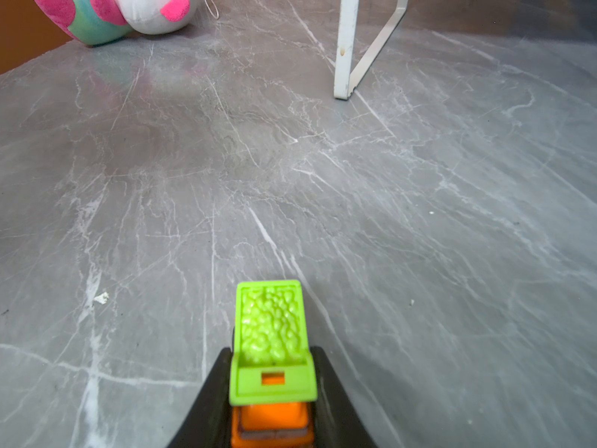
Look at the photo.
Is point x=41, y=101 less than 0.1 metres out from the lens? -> no
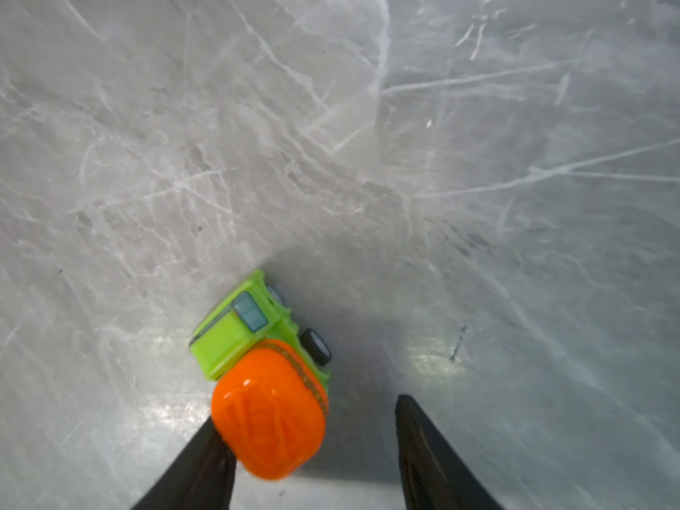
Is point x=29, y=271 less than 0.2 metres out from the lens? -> yes
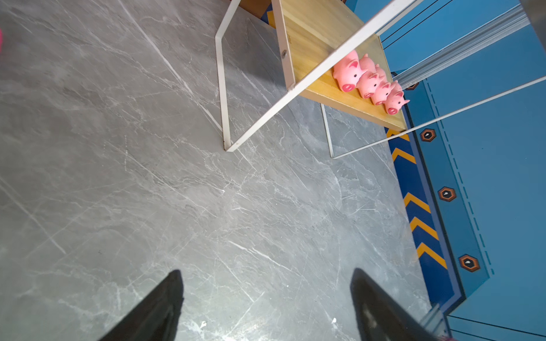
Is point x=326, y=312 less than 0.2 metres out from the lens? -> no
